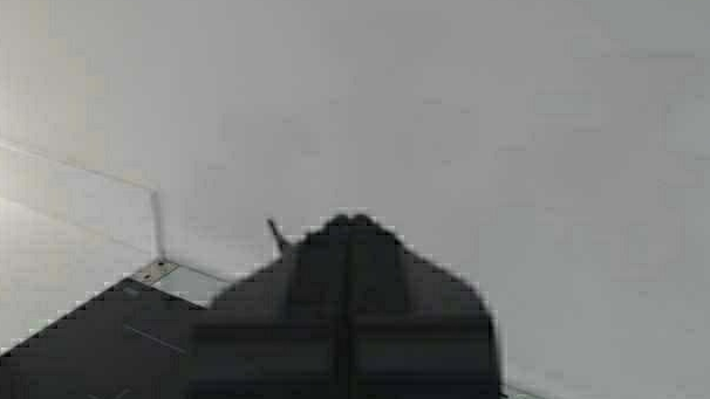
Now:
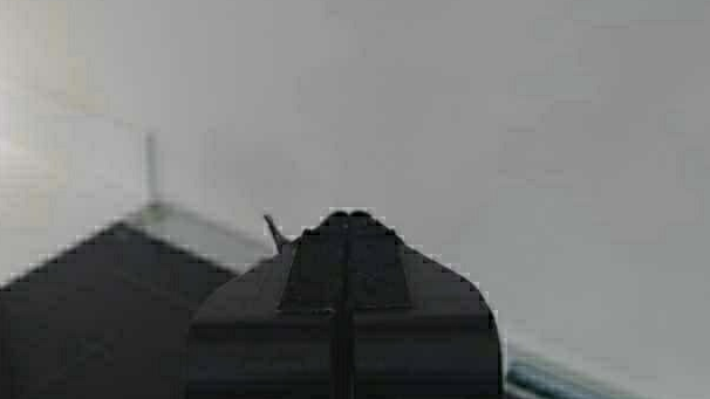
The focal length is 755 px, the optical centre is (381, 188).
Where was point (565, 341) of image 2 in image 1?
[571, 379]
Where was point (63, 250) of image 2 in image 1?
[73, 307]
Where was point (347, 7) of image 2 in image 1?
[343, 62]
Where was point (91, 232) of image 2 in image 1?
[101, 288]
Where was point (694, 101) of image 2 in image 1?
[682, 140]
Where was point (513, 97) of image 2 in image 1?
[508, 142]
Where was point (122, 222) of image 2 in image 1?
[131, 278]
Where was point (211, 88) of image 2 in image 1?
[215, 143]
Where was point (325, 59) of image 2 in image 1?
[324, 112]
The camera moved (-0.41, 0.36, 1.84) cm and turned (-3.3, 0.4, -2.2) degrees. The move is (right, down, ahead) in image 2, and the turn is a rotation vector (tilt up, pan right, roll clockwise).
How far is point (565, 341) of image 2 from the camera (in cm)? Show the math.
Match in image 1: (571, 379)
Lens distortion: small
Corrected for the turn = (571, 379) rotated by (3.3, -0.4, 2.2) degrees = (556, 340)
Parallax in x = 556 - 565 = -9 px, too small to triangulate
Estimated depth ≈ 77.2 cm
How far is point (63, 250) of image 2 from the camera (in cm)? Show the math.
Match in image 1: (73, 307)
Lens distortion: small
Corrected for the turn = (73, 307) rotated by (3.3, -0.4, 2.2) degrees = (65, 251)
Parallax in x = 65 - 63 = 2 px, too small to triangulate
Estimated depth ≈ 92.3 cm
